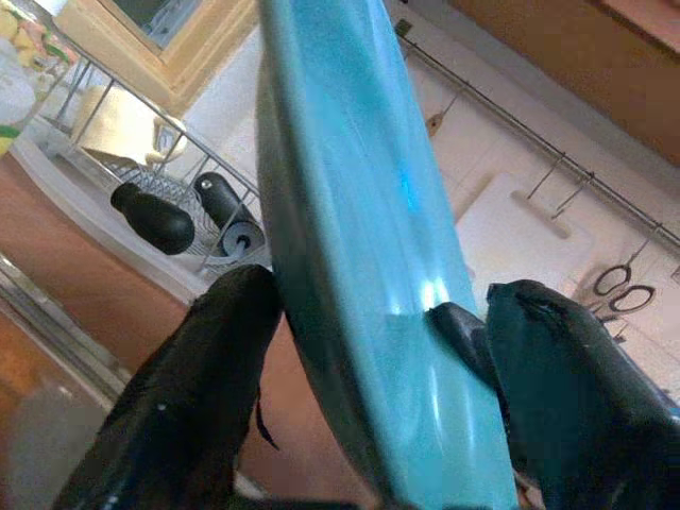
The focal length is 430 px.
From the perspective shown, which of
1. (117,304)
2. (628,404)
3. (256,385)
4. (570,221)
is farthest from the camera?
(570,221)

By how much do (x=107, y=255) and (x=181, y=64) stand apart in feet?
1.420

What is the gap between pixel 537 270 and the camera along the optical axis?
81.5 centimetres

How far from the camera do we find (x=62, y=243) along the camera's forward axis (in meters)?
0.332

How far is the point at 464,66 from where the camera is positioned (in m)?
0.851

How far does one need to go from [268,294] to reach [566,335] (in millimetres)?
57

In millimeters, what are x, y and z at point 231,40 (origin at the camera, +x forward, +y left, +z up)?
(692, 182, 352)

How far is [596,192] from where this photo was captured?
80.8 cm

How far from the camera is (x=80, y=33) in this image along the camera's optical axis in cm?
48.3

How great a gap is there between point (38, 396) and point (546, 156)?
0.858 m

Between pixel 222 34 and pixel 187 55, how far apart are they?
6.5 centimetres

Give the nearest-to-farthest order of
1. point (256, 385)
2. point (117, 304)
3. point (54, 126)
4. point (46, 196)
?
point (256, 385) → point (117, 304) → point (46, 196) → point (54, 126)

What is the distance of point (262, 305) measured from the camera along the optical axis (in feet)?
0.286

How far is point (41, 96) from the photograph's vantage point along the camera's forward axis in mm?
329

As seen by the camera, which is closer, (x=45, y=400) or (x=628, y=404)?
(x=628, y=404)

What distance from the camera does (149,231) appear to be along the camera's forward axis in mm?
381

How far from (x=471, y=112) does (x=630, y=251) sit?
40.0 centimetres

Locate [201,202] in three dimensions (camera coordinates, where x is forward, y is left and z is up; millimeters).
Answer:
(634, 210, 81)

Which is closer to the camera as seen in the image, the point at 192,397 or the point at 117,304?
the point at 192,397

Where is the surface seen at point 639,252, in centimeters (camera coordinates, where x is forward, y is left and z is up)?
(79.8, -55.4, 1.0)

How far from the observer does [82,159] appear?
1.367 ft

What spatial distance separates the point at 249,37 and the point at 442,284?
645mm

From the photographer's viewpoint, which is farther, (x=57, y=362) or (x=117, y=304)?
(x=117, y=304)
